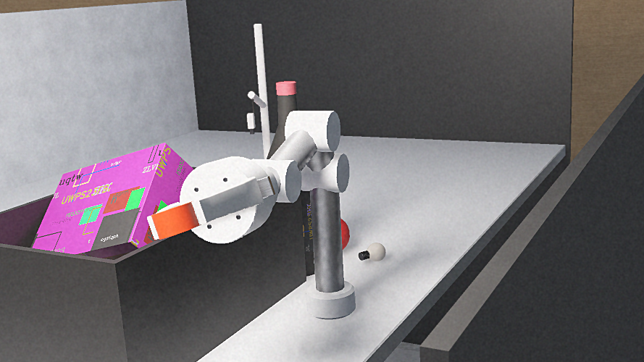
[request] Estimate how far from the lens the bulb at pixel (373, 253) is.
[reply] 1.25 m.
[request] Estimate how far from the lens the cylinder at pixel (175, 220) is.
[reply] 0.69 m.
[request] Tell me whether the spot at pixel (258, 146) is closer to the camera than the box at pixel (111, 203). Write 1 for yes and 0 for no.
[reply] 0
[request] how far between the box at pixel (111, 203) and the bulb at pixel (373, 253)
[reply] 0.43 m.
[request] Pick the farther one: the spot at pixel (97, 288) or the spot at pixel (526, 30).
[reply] The spot at pixel (526, 30).
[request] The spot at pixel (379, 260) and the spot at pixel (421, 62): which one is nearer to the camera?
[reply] The spot at pixel (379, 260).
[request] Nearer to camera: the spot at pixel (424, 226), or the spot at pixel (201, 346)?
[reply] The spot at pixel (201, 346).
